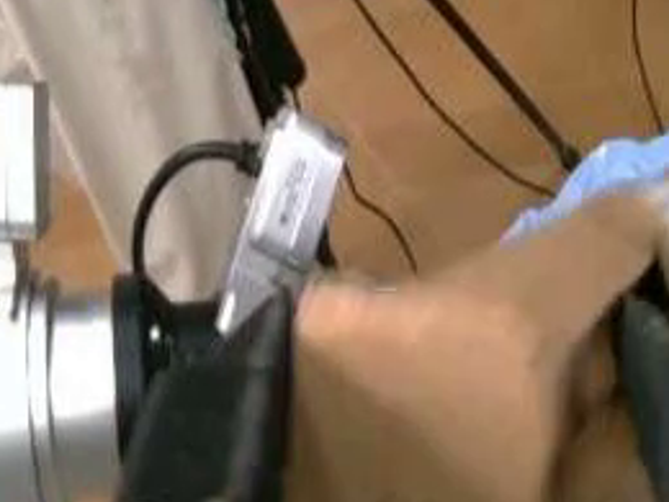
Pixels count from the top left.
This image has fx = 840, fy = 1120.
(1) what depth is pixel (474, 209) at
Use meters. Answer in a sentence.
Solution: The camera sees pixel (474, 209) at a depth of 1.520 m.
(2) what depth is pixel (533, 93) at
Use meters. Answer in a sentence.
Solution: The camera sees pixel (533, 93) at a depth of 1.588 m.
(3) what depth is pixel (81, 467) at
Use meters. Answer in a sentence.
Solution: The camera sees pixel (81, 467) at a depth of 0.316 m.
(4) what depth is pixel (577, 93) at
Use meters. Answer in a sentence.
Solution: The camera sees pixel (577, 93) at a depth of 1.538 m.
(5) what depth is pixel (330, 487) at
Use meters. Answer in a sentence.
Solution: The camera sees pixel (330, 487) at a depth of 0.126 m.
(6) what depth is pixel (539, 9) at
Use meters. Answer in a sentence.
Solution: The camera sees pixel (539, 9) at a depth of 1.704 m.
